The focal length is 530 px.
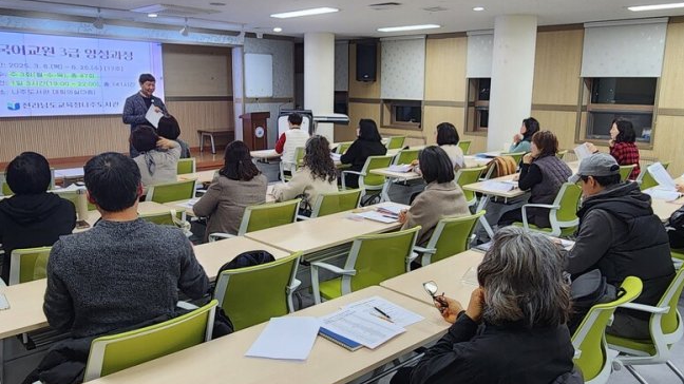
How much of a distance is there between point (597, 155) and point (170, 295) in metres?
2.26

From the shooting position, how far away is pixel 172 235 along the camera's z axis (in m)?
2.06

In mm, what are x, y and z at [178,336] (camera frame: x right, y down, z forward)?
(-581, 513, 1900)

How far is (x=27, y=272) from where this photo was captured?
2.77 metres

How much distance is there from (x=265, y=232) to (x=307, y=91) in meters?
8.00

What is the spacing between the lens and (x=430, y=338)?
2037 millimetres

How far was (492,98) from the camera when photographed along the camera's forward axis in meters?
8.52

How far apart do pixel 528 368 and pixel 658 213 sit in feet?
11.6

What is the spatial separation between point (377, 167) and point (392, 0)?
216 centimetres

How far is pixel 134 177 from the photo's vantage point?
2.07 meters

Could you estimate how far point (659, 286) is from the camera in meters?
2.62

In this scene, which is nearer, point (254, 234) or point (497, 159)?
point (254, 234)

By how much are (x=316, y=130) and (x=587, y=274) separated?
863 cm

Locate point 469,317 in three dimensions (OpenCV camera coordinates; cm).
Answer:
(42, 41, 174)

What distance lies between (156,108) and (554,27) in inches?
272

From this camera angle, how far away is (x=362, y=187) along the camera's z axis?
21.5 feet

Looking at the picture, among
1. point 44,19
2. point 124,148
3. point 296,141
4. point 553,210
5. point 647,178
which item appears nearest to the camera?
point 553,210

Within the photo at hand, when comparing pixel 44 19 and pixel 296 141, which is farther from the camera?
pixel 44 19

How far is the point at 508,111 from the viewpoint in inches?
331

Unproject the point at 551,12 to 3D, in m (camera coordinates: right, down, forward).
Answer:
(3.09, -2.65, 7.73)

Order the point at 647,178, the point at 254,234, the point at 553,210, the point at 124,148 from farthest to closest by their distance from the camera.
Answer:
the point at 124,148 → the point at 647,178 → the point at 553,210 → the point at 254,234

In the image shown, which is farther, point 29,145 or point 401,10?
point 29,145

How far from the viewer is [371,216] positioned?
3911 millimetres
